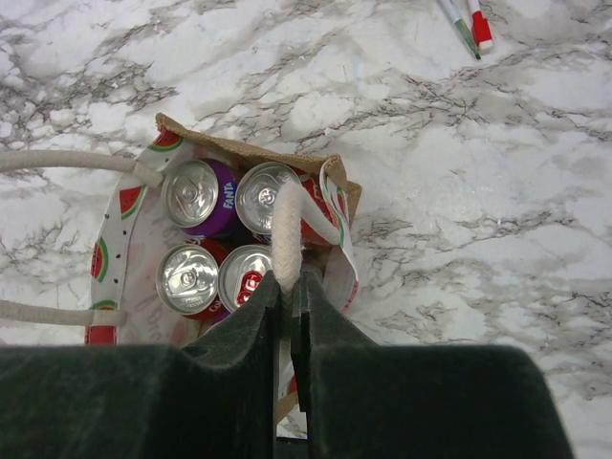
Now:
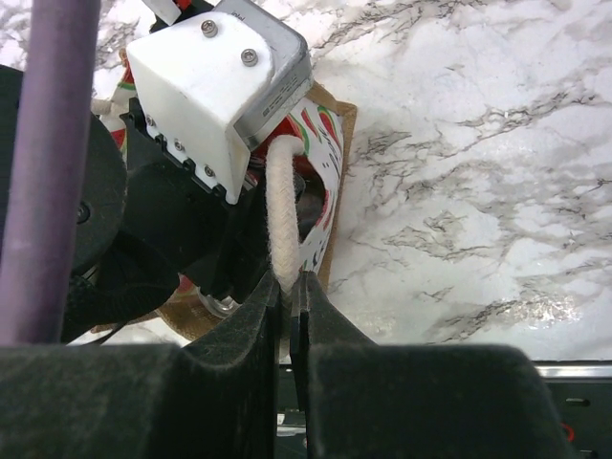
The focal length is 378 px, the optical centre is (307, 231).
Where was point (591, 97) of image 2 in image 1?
[570, 219]
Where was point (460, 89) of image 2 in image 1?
[461, 192]
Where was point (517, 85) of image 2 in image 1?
[510, 198]
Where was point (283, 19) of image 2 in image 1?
[302, 95]
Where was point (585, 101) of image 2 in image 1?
[565, 223]
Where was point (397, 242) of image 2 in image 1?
[389, 324]
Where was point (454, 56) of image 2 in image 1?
[458, 162]
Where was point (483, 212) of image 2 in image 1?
[472, 307]
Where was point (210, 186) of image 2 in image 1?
hidden
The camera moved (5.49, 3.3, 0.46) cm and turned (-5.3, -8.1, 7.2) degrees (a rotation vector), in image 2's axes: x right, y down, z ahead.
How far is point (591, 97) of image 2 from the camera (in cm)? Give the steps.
Match in image 1: (570, 219)
Lens distortion: small
Corrected for the turn = (570, 219) rotated by (5.3, 8.1, -7.2) degrees = (656, 139)
Disparity in x = 656 - 591 = 65 px
Pixels from centre = 656 - 307 = 349 px
Depth = (focal length × move right - pixels from centre × move ahead) / disparity = (378 × 5.49 - 349 × 0.46) / 65 = (2075.22 - 160.54) / 65 = 1914.68 / 65 = 29.5 cm
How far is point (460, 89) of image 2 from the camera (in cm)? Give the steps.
Match in image 1: (461, 192)
Lens distortion: small
Corrected for the turn = (461, 192) rotated by (5.3, 8.1, -7.2) degrees = (522, 128)
Disparity in x = 522 - 460 = 62 px
Pixels from centre = 522 - 307 = 215 px
Depth = (focal length × move right - pixels from centre × move ahead) / disparity = (378 × 5.49 - 215 × 0.46) / 62 = (2075.22 - 98.9) / 62 = 1976.32 / 62 = 31.9 cm
